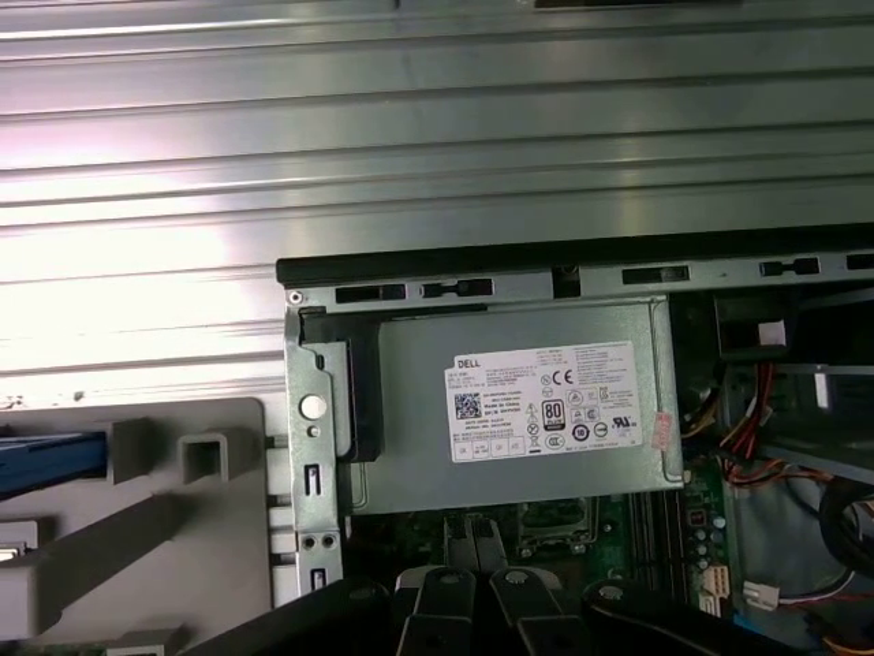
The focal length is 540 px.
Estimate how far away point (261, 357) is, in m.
0.373
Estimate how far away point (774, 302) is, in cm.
22.2
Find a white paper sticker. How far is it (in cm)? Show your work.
Location: (563, 399)
Edge pixels: (449, 409), (637, 393)
Apparent size = sqrt((637 - 449)^2 + (409 - 393)^2) = 189 px
True size: about 7.6 cm
Distance = focal length * true size / apparent size = 540 * 7.6 / 189 = 21.7 cm
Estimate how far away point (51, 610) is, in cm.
23.1
